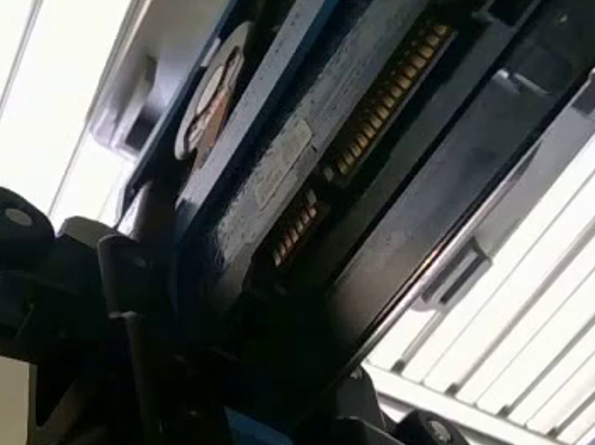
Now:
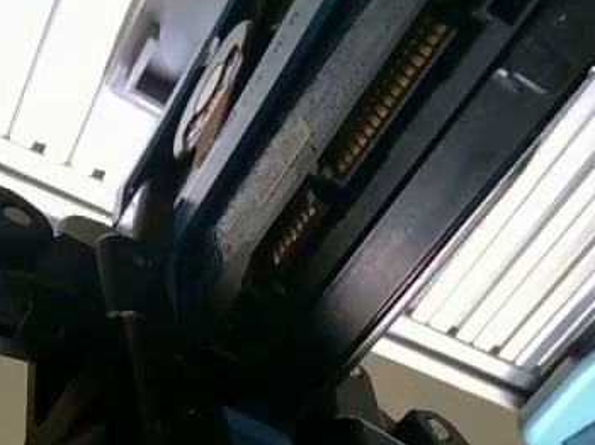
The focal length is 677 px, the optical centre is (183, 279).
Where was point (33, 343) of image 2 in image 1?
on the gripper
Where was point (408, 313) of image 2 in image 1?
[453, 389]
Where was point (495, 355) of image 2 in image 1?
[553, 439]
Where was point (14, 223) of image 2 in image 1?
on the gripper
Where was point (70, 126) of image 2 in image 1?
[50, 175]
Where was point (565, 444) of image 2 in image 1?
out of view
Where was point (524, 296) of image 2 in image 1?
[590, 374]
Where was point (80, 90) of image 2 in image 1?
[62, 132]
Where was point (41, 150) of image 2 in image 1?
hidden
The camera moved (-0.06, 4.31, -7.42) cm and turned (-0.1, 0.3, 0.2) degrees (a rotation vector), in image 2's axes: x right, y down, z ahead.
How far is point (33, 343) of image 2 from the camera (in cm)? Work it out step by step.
Same point in image 1: it moves with the camera, so can't triangulate
Estimated depth: about 10.9 cm
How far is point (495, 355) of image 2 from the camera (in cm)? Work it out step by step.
Same point in image 1: (553, 439)
Lens distortion: small
Without the rotation = (553, 439) rotated by (0.1, -0.3, -0.2) degrees = (549, 436)
Shift in y = 436 - 355 = 81 px
Pixels from centre = 436 - 279 = 157 px
Depth = (focal length * move down - pixels from centre * move ahead) / shift = (677 * 4.31 - 157 * (-7.42)) / 81 = (2917.87 - (-1164.94)) / 81 = 4082.81 / 81 = 50.4 cm
